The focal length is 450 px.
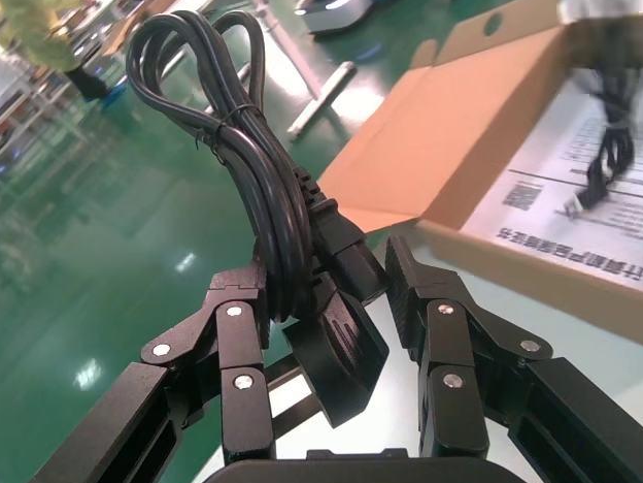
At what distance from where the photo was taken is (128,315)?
1.804 meters

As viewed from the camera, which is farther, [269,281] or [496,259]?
[496,259]

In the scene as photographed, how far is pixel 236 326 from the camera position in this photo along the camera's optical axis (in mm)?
116

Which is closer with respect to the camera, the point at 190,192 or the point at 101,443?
the point at 101,443

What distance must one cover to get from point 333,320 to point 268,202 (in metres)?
0.043

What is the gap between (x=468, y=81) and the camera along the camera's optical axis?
46.4cm

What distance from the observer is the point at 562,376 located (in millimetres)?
98

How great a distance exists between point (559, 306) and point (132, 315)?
70.03 inches

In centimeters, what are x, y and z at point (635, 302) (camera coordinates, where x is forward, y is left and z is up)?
(24.7, -16.9, -3.3)

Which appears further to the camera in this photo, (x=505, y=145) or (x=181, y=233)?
(x=181, y=233)

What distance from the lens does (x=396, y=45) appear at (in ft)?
6.867

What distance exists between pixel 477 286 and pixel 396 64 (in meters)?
1.846

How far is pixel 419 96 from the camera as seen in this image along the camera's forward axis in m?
0.524

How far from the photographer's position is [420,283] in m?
0.135

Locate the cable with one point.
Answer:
[270, 191]

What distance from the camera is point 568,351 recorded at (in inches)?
11.51

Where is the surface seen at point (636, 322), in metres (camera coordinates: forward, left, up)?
(0.260, -0.179, -0.046)

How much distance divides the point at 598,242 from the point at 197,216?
1.943 meters
